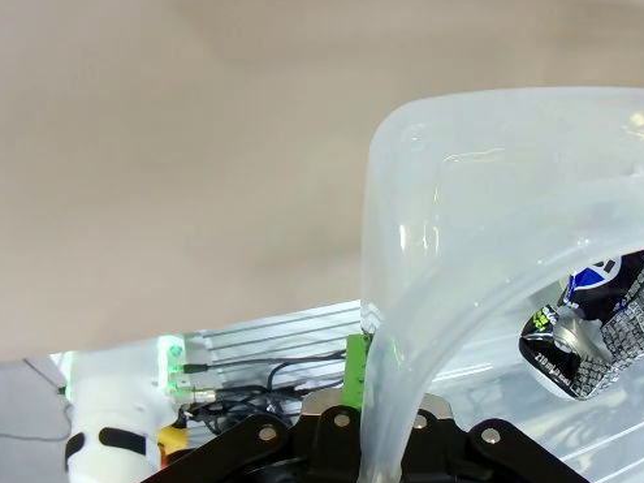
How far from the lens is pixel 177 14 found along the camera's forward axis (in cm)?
26.1

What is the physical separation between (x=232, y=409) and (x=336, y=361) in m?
0.19

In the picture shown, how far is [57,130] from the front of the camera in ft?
0.95

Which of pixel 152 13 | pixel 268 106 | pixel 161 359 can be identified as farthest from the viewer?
pixel 161 359

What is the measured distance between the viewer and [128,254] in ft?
1.20

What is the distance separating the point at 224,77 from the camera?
294 mm

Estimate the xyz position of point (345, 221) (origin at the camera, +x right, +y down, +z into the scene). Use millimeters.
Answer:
(19, -16, 388)

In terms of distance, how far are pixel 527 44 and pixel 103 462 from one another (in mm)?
562

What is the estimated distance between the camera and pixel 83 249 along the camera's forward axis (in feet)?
1.16

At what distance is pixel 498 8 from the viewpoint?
29.0 cm

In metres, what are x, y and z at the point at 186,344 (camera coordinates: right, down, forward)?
(-0.192, 0.144, 0.638)

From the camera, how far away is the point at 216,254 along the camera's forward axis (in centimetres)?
38.4

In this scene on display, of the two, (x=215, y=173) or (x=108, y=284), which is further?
(x=108, y=284)

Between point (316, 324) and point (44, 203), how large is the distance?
0.44 meters

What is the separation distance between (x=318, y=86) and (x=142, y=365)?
421 millimetres

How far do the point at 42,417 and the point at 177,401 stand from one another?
6.001 feet

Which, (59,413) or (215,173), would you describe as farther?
(59,413)

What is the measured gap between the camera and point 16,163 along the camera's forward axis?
0.29 metres

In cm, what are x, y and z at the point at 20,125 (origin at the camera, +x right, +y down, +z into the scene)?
(-21.4, -8.2, 27.9)

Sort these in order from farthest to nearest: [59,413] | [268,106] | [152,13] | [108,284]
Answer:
[59,413] > [108,284] > [268,106] > [152,13]

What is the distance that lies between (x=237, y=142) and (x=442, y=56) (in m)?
0.16

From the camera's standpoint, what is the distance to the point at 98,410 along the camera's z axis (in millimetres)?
485
